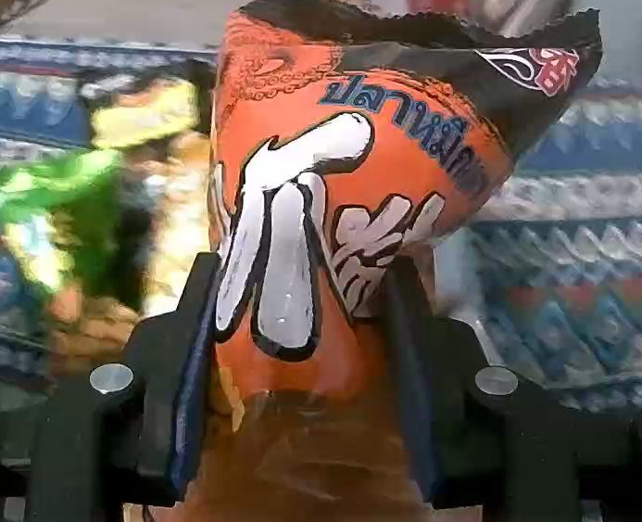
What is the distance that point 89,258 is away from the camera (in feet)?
0.872

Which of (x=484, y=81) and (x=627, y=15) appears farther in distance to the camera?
(x=627, y=15)

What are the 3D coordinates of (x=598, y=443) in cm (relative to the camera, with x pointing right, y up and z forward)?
(3.9, -2.8, 7.3)

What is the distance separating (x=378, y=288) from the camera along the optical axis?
0.106 meters

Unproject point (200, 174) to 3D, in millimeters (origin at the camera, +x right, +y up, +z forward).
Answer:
(-60, 42, 278)

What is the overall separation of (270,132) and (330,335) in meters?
0.039

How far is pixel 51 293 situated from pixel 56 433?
0.206 m

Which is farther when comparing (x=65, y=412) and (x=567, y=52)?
(x=567, y=52)

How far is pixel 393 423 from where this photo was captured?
0.100m

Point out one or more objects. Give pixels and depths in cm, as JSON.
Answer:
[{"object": "orange squid-print crisp bag", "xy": [355, 197], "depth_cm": 10.0}]

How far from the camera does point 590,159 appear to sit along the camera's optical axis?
13.06 inches

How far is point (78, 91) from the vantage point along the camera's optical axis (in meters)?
0.346

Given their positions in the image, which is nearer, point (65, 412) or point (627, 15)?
point (65, 412)

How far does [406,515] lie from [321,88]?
0.275 feet

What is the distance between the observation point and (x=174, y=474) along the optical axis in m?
0.073

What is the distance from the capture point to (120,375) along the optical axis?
0.081 metres

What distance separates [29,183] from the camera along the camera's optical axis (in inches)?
10.57

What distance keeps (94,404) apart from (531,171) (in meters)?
0.311
